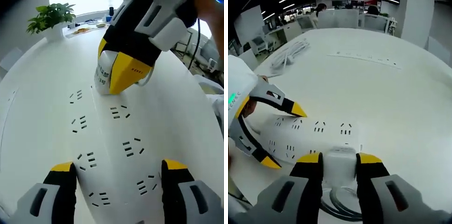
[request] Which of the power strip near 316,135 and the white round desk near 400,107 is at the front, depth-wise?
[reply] power strip
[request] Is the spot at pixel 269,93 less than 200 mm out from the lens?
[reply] yep
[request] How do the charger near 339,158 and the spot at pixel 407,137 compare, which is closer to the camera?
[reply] charger near 339,158
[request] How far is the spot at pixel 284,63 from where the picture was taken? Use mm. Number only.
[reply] 329
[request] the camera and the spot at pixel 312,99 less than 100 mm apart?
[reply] nope
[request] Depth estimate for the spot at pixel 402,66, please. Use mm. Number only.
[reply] 302
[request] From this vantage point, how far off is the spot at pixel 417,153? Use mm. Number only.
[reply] 149
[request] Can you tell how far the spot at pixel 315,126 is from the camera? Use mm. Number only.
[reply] 168
